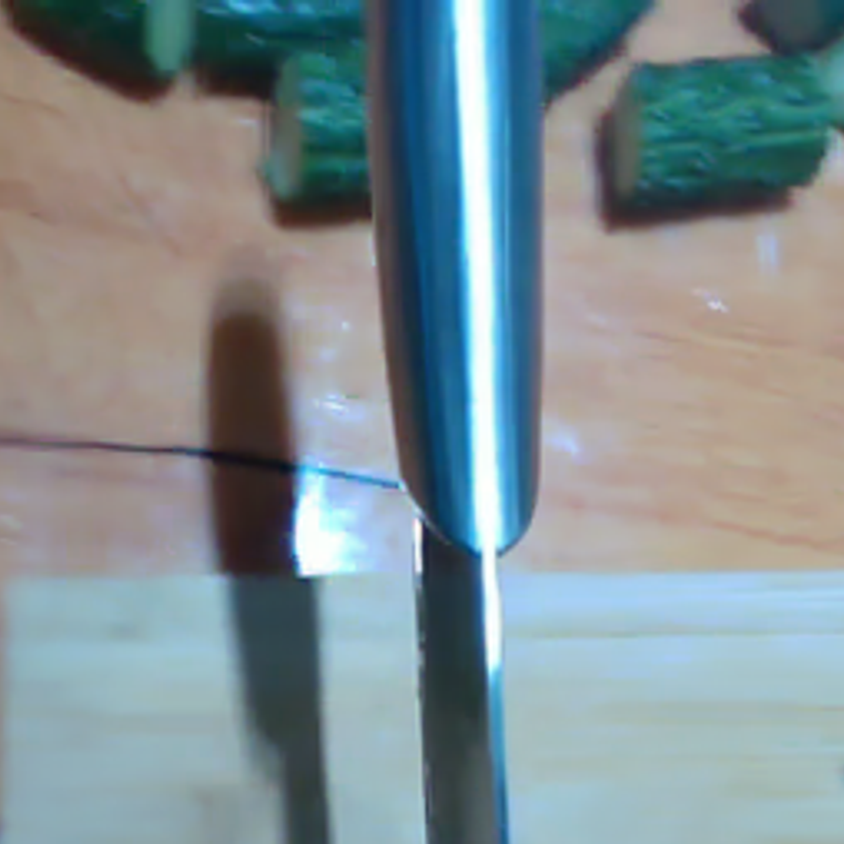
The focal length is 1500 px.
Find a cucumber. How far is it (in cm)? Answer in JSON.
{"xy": [719, 117], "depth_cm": 38.3}
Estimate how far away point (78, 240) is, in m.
0.409
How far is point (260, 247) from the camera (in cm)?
41.1
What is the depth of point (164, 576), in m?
0.398
